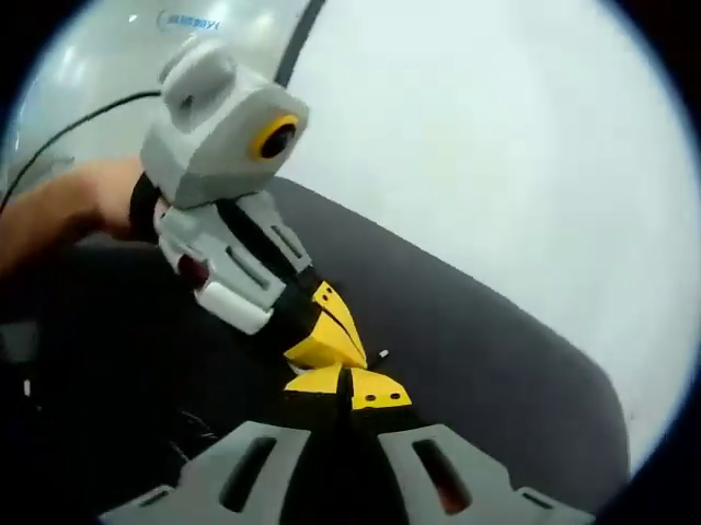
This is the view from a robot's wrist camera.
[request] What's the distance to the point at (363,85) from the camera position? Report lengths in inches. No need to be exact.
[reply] 19 inches
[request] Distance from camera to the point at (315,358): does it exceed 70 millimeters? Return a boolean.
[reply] true
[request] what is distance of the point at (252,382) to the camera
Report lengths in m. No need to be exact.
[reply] 0.11 meters
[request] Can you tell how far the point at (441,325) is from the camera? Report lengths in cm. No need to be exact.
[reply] 23 centimeters
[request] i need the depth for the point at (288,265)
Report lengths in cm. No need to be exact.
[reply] 13 centimeters
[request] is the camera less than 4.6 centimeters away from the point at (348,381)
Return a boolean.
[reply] false
